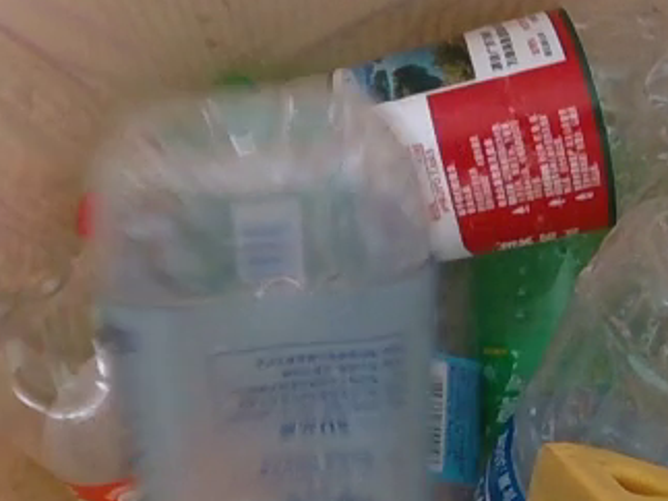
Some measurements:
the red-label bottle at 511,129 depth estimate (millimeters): 209
